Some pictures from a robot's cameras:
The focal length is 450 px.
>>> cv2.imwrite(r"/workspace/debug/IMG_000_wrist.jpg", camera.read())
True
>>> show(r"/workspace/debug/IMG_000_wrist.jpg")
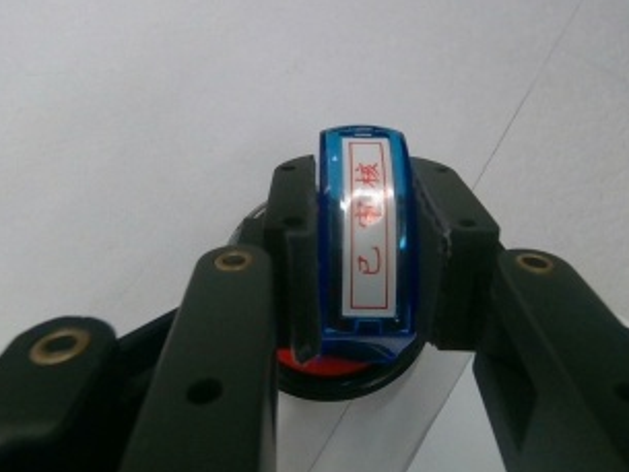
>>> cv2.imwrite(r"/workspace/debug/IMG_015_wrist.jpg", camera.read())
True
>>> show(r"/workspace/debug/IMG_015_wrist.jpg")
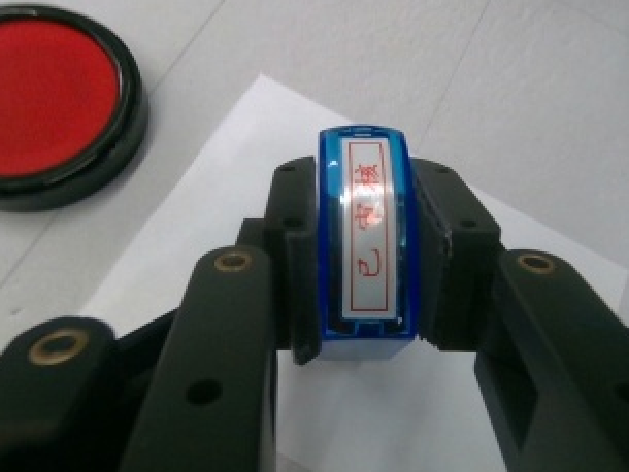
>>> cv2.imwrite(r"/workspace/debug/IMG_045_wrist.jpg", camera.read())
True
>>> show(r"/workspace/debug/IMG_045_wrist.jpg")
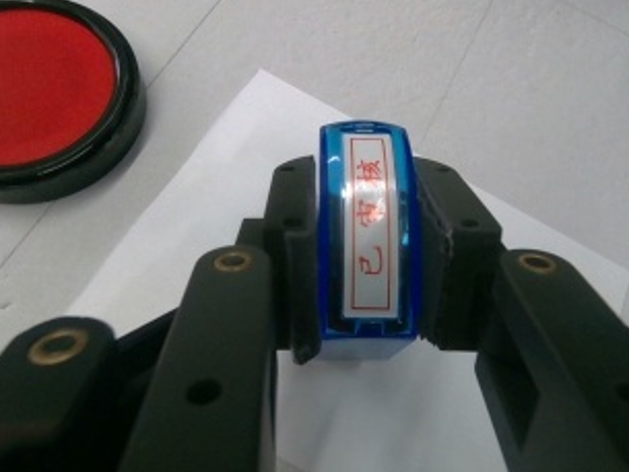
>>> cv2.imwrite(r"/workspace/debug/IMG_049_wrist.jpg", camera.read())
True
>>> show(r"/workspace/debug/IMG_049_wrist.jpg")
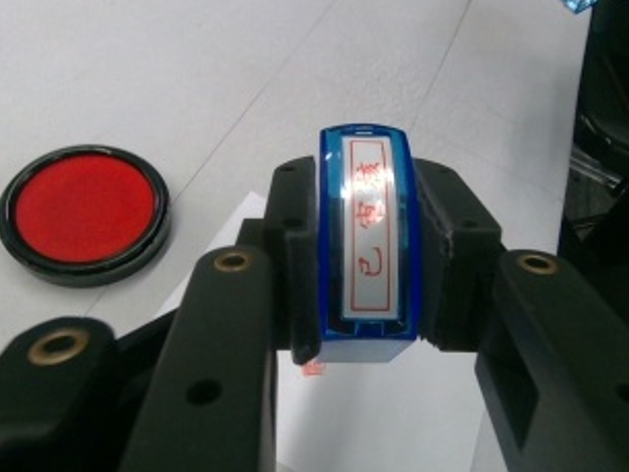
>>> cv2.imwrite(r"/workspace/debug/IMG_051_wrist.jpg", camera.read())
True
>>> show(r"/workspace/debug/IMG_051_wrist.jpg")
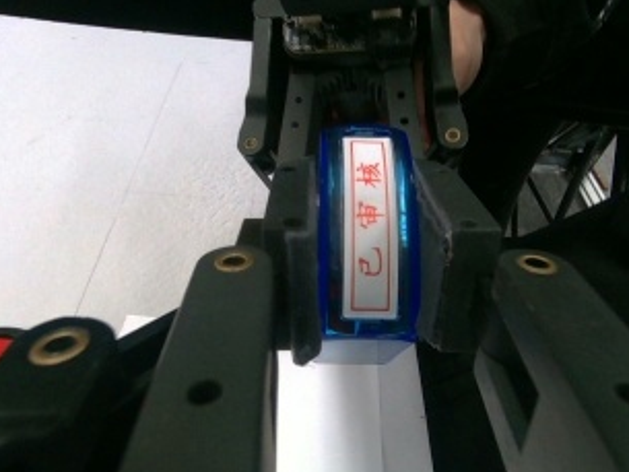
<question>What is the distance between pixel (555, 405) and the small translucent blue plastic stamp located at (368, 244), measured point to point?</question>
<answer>5.2 cm.</answer>
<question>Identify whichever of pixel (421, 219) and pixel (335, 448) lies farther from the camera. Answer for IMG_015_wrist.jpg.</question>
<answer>Pixel (335, 448).</answer>
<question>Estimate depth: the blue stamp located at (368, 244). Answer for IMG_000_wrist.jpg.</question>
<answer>10.0 cm.</answer>
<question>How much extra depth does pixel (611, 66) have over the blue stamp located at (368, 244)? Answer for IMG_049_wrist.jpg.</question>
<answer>66.7 cm.</answer>
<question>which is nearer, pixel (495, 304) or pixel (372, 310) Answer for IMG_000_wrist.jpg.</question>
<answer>Pixel (495, 304).</answer>
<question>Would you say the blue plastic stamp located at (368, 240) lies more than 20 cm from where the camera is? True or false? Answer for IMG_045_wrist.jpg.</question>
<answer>False.</answer>
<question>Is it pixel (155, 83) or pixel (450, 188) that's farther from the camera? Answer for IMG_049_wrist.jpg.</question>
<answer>Pixel (155, 83).</answer>
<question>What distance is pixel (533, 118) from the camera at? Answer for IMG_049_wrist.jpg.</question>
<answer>31.4 cm.</answer>
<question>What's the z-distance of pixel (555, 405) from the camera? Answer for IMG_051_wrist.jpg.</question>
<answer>5.7 cm.</answer>
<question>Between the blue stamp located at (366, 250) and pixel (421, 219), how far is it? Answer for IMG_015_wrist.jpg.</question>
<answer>1.4 cm.</answer>
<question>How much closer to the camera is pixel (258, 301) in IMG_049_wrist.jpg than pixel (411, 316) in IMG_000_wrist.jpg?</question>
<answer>3.1 cm.</answer>
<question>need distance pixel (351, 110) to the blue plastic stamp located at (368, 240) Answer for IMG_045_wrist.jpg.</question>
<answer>7.5 cm.</answer>
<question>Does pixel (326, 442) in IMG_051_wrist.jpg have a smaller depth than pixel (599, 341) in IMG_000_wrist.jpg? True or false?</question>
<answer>False.</answer>
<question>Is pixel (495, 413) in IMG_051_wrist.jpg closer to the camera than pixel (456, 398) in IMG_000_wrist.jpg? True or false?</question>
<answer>True.</answer>
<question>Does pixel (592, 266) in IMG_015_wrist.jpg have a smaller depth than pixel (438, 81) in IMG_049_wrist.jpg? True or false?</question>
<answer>True.</answer>
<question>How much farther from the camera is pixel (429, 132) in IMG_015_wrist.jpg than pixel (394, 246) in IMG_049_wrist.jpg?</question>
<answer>6.3 cm.</answer>
